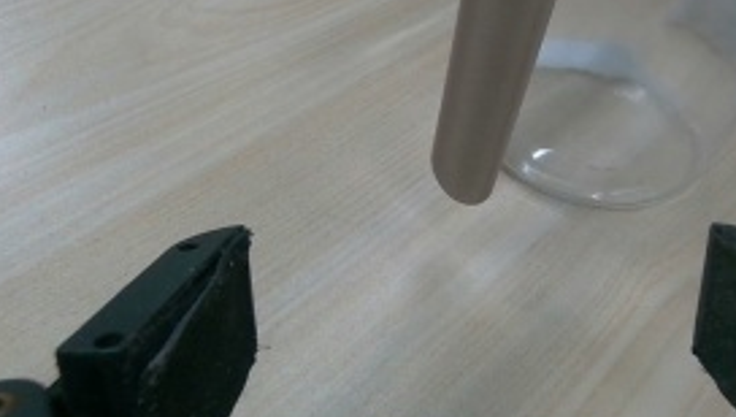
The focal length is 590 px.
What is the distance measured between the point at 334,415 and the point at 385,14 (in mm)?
152

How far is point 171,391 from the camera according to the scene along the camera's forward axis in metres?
0.070

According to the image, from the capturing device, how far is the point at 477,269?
0.153 meters

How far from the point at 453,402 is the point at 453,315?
0.022 meters

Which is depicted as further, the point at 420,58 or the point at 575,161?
the point at 420,58

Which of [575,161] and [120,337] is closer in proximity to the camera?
[120,337]

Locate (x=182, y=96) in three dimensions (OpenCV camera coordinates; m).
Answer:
(-0.058, -0.035, 0.193)

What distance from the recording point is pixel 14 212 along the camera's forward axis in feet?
0.537

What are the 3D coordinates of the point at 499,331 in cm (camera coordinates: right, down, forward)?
(3.2, 3.0, 14.2)

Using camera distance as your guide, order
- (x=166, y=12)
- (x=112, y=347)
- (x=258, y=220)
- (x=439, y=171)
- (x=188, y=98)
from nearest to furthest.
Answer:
1. (x=112, y=347)
2. (x=439, y=171)
3. (x=258, y=220)
4. (x=188, y=98)
5. (x=166, y=12)

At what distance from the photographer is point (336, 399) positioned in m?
0.132

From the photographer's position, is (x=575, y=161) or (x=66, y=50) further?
(x=66, y=50)

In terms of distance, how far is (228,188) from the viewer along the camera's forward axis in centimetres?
17.0

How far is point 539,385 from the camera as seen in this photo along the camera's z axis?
0.435 ft

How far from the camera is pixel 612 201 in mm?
164

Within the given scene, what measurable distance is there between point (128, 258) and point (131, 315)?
0.303 ft

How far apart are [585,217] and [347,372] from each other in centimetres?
8.1

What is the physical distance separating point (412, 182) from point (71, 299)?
0.301 ft

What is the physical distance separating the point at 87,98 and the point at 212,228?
67 millimetres

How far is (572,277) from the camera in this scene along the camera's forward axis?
15.1 cm

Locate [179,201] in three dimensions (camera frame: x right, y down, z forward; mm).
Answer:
(-51, -2, 167)

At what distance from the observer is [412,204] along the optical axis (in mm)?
166

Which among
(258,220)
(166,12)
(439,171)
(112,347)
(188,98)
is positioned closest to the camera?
(112,347)
